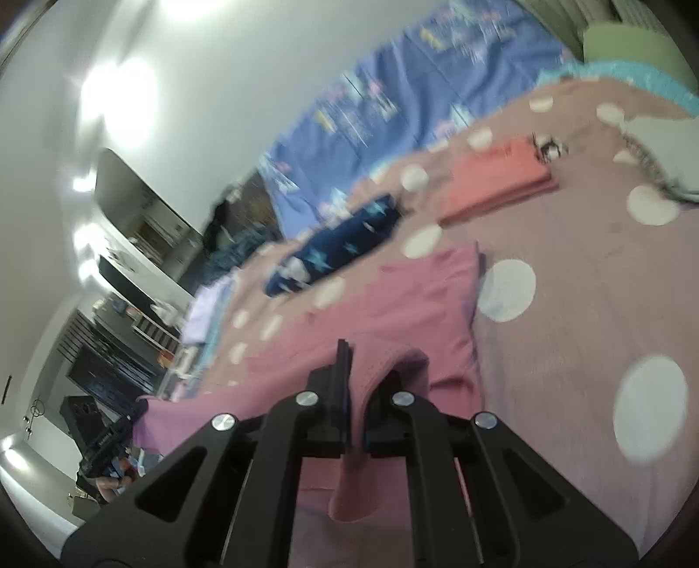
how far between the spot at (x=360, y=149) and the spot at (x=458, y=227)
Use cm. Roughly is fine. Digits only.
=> 80
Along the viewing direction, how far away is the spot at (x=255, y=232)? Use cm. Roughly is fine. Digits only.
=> 132
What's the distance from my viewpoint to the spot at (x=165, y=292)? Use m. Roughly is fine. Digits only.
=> 2.82
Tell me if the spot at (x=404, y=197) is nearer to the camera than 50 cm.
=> no
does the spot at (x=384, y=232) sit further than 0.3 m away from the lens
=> yes
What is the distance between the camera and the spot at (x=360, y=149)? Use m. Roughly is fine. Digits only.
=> 1.01
